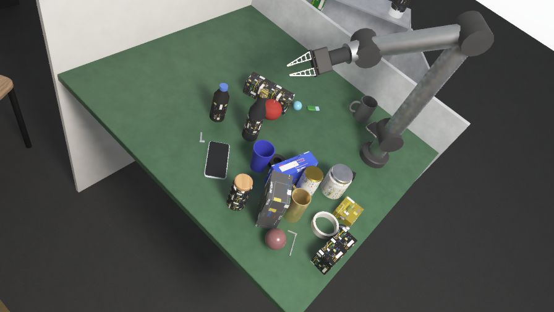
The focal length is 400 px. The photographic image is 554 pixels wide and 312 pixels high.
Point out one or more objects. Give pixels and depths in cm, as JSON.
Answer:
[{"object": "can", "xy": [310, 179], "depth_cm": 129.9}, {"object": "box", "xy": [274, 200], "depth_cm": 115.3}, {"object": "bottle", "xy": [255, 117], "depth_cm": 138.4}]

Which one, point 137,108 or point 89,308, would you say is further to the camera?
point 89,308

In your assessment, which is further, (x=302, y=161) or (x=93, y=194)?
(x=93, y=194)

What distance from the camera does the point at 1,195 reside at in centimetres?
191.1

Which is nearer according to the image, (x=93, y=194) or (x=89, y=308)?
(x=89, y=308)

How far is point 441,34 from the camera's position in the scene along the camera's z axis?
1165 mm

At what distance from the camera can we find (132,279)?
1842 millimetres

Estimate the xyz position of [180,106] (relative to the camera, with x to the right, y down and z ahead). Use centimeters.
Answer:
(-36.4, -18.7, 149.8)

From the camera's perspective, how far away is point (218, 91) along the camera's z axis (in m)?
1.405

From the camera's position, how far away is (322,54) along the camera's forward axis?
1.247m

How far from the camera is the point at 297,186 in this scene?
4.511 ft

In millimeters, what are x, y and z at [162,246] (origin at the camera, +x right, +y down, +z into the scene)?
(-569, 446, 1976)

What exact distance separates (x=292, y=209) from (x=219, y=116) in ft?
1.507

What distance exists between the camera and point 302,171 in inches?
53.62

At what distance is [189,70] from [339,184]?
2.540 feet

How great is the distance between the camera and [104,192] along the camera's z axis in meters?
2.062

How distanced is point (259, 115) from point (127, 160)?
109.8cm

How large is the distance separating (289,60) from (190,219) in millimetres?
967
